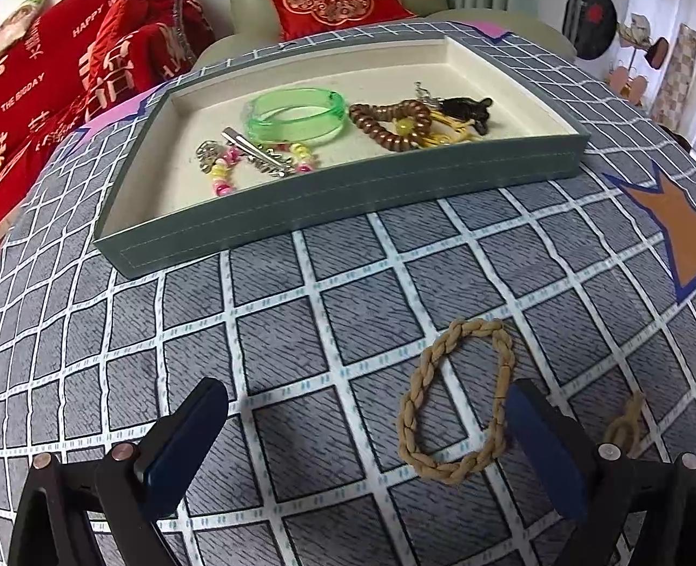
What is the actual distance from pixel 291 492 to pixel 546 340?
11.7 cm

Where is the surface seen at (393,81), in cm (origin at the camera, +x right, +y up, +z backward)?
(3.9, 18.0, -25.9)

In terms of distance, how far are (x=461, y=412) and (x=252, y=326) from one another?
0.301ft

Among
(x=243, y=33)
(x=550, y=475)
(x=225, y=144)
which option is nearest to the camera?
(x=550, y=475)

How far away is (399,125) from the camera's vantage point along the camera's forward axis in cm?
19.3

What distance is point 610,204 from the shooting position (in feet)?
0.523

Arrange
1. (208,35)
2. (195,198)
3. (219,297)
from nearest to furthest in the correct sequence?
(219,297)
(195,198)
(208,35)

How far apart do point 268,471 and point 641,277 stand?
203 millimetres

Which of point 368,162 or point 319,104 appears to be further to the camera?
point 319,104

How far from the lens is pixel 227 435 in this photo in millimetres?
114

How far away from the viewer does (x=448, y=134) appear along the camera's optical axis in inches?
7.80

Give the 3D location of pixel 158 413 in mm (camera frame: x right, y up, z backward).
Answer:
(-83, -56, -121)

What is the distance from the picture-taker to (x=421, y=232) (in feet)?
0.522

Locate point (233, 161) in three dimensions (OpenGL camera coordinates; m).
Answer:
(-0.076, 0.080, -0.202)

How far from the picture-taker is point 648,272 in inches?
5.11

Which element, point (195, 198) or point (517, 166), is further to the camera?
point (195, 198)

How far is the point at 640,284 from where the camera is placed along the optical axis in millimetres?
127

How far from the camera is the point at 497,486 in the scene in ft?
0.306

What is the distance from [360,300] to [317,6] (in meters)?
0.983

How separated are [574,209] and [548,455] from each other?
0.149m

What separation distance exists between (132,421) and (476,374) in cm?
15.0

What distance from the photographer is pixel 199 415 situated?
0.088m

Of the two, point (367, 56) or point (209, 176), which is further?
point (367, 56)
